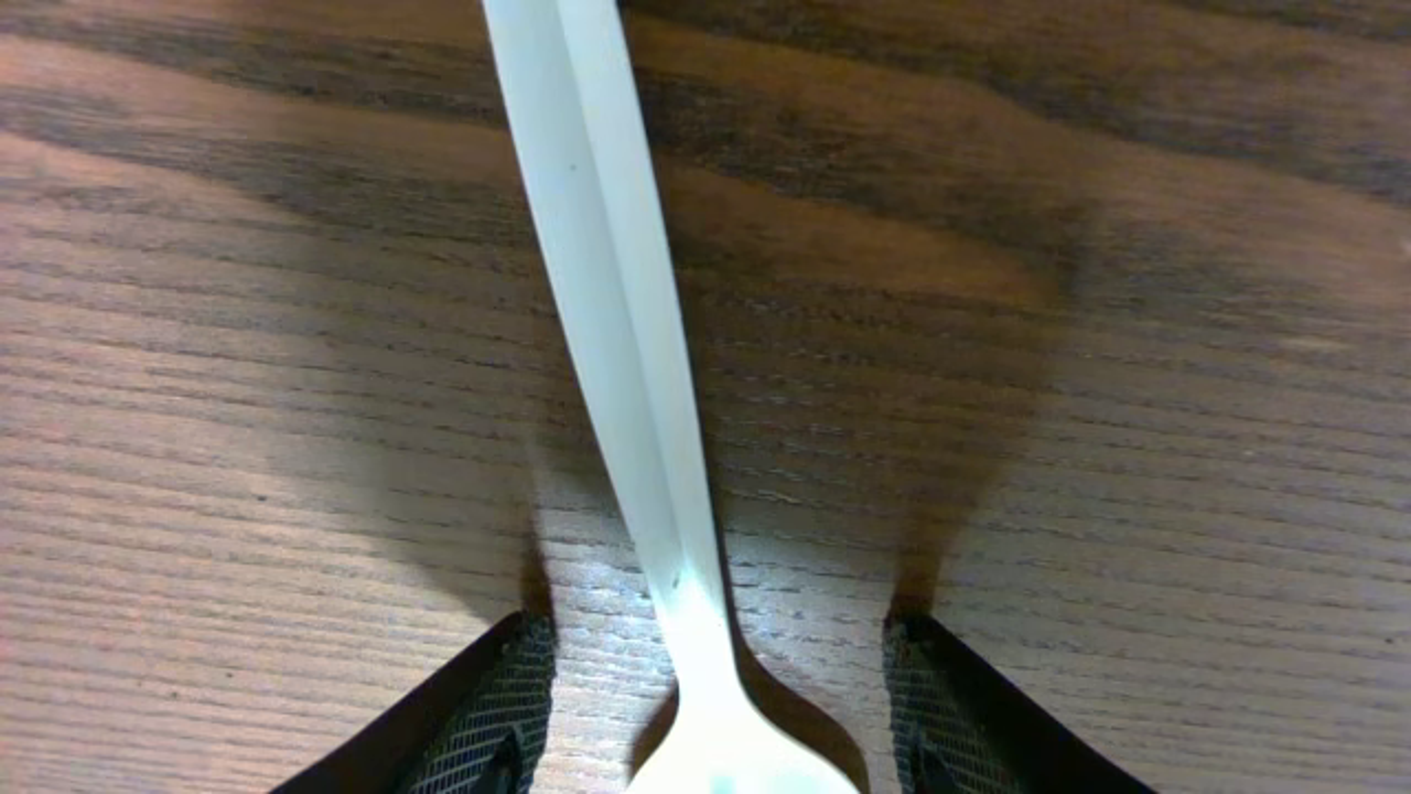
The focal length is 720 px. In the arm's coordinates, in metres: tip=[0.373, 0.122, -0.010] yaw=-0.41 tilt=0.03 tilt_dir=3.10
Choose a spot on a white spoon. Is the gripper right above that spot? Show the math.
White spoon: at (561, 47)
Spot straight below the gripper: (702, 651)
Error right in the picture ~ -0.013 m
Error up in the picture ~ 0.073 m
Picture right, in the arm's axes = (cos(yaw), sin(yaw)) = (cos(-0.41), sin(-0.41)) = (0.917, -0.399)
Picture up, in the arm's axes = (-sin(yaw), cos(yaw)) = (0.399, 0.917)
Move = error right * picture right + error up * picture up = -0.013 * (0.917, -0.399) + 0.073 * (0.399, 0.917) = (0.017, 0.072) m
Target = tip + move = (0.373, 0.122) + (0.017, 0.072) = (0.390, 0.194) m
Length of the move = sqrt(0.017**2 + 0.072**2) = 0.074 m
Lined up (within 0.02 m)? 0.074 >= 0.02, so no
